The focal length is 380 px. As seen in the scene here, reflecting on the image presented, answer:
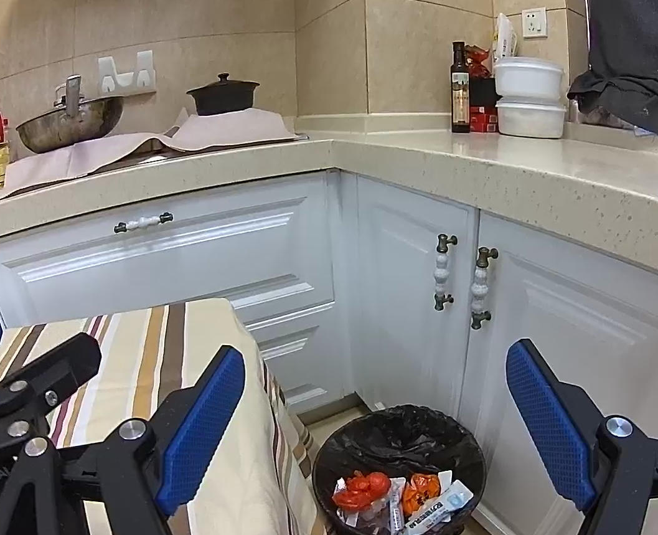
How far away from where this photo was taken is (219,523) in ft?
0.803

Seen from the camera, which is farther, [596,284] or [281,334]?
[281,334]

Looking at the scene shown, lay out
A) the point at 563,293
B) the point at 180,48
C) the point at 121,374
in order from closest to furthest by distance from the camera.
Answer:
the point at 563,293, the point at 121,374, the point at 180,48

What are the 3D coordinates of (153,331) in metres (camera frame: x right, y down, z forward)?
(-0.265, 0.096, 0.526)

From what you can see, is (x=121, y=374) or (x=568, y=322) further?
(x=121, y=374)

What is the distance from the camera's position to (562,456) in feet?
0.243

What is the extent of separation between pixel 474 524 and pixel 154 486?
2.793 feet

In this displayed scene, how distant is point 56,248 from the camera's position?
1.967 ft

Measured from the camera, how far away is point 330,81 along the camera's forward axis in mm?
988

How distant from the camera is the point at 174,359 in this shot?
457 millimetres

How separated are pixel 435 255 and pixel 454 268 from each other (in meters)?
0.046

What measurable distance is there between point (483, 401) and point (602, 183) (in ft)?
1.277

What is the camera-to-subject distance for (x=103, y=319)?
560 millimetres

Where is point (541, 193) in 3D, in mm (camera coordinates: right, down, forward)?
(210, -73, 334)

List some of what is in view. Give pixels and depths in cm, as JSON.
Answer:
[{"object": "black bag", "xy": [401, 435], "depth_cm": 64.5}, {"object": "beige counter", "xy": [494, 165], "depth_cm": 38.3}, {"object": "wok", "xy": [71, 122], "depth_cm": 67.4}, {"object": "black pot", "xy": [223, 94], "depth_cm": 86.4}, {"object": "cloth-covered table", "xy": [152, 347], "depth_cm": 48.3}]

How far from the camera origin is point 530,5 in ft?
2.500

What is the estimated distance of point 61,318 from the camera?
645 mm

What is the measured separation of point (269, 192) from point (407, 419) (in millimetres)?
508
